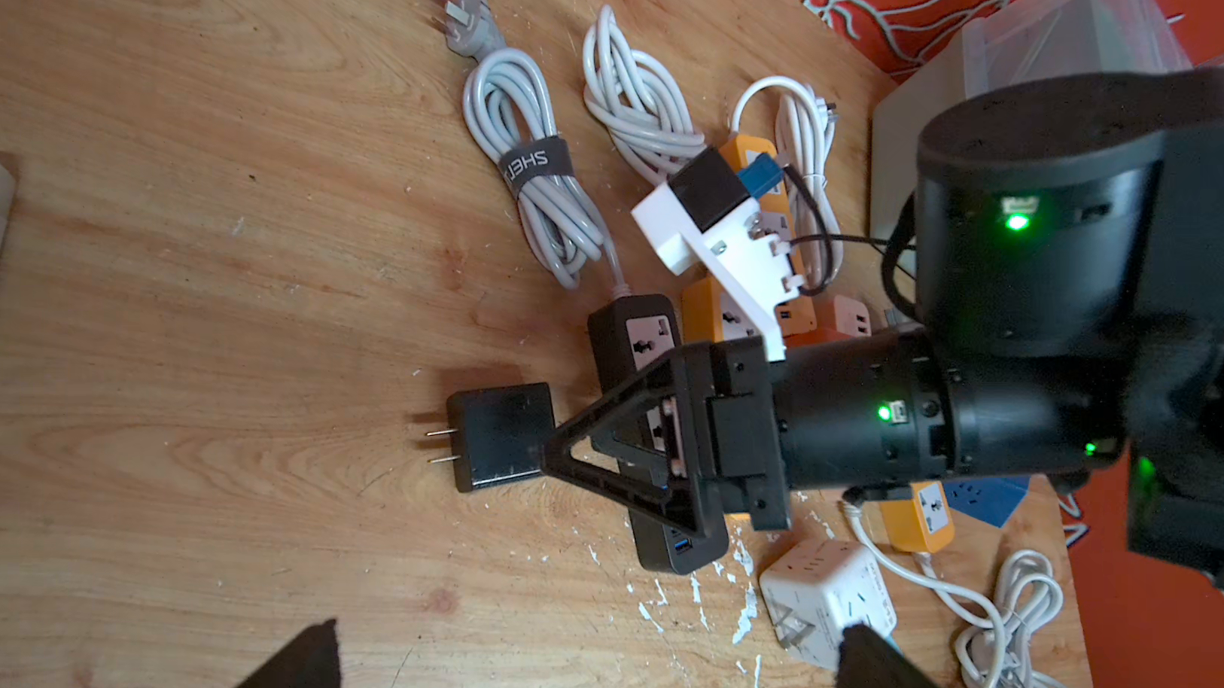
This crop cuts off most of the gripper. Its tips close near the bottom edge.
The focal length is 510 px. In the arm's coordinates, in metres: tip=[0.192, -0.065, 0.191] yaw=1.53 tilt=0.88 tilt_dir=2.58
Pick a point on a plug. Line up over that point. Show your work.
Plug: pixel (500, 421)
Going straight down, the gripper lands at: (391, 564)
Gap right in the picture ≈ 0.043 m
Gap up in the picture ≈ 0.064 m
Picture right, in the arm's axes = (cos(yaw), sin(yaw)) = (cos(1.53), sin(1.53)) = (0.041, 0.999)
Picture up, in the arm's axes = (-sin(yaw), cos(yaw)) = (-0.999, 0.041)
Move = gap right · picture right + gap up · picture up = 0.043 · (0.041, 0.999) + 0.064 · (-0.999, 0.041) = (-0.062, 0.046) m
Target = tip + move = (0.192, -0.065) + (-0.062, 0.046) = (0.130, -0.019) m
Distance to move = √((-0.062)² + 0.046²) = 0.077 m
Lined up to begin with (within 0.02 m)? 0.077 ≥ 0.02, so no
